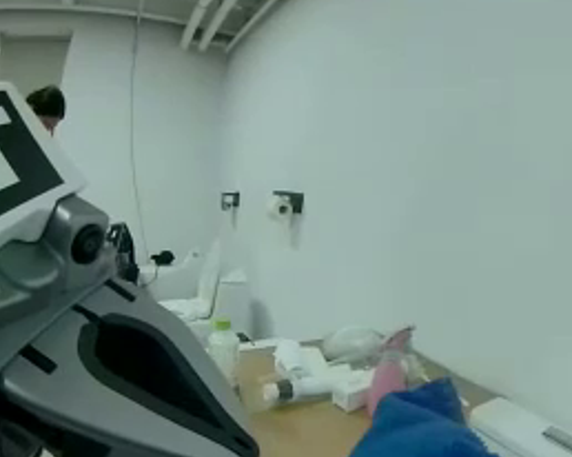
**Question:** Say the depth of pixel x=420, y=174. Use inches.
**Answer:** ~41.0 inches.

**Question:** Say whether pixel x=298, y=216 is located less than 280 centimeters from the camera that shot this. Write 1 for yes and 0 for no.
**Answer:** 1

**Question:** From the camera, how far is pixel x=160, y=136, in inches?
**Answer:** ~147.4 inches.

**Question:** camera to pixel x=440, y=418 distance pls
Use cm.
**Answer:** ~8.0 centimeters.

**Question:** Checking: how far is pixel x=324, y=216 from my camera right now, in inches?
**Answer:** ~62.2 inches.

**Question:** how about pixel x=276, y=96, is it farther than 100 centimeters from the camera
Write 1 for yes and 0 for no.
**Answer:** 1

